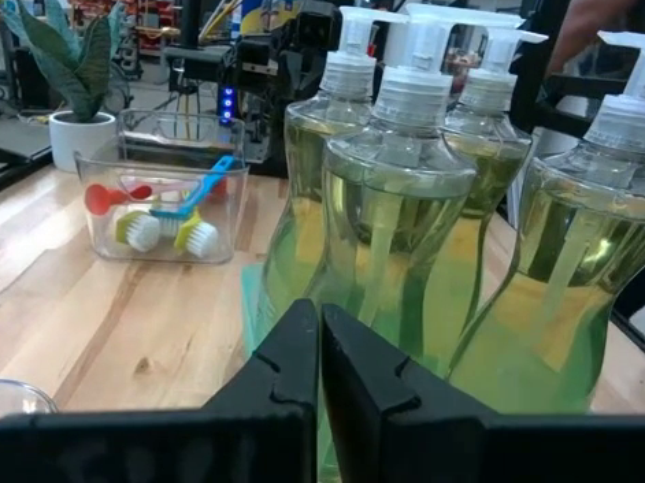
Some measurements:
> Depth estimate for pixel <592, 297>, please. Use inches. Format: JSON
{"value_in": 7.7}
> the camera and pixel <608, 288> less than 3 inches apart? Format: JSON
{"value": false}
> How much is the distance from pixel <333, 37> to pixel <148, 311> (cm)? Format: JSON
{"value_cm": 39.4}
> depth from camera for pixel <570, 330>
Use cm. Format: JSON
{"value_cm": 20.3}
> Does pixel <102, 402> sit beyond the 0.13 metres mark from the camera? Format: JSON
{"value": true}
